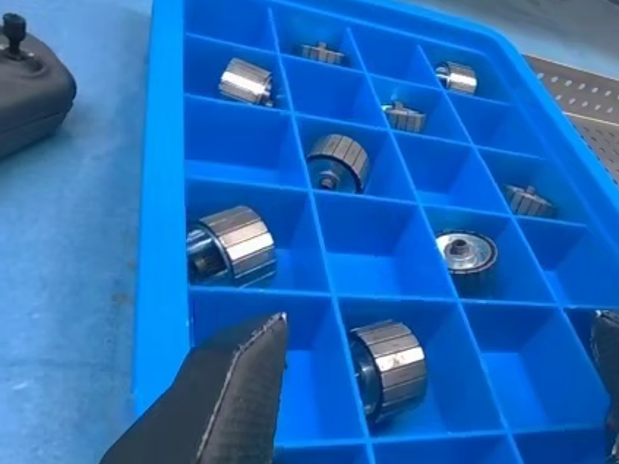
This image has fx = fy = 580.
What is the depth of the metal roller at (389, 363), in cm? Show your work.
Real size ~ 3.3 cm
Endpoints: (380, 322), (400, 413)
Size in pixels = sqrt((400 - 380)**2 + (413 - 322)**2) = 93 px
Distance from the camera = focal length * real size / size in pixels = 580 * 3.3 / 93 = 20.6 cm
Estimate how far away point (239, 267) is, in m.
0.210
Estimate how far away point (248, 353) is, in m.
0.083
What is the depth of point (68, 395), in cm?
18.2
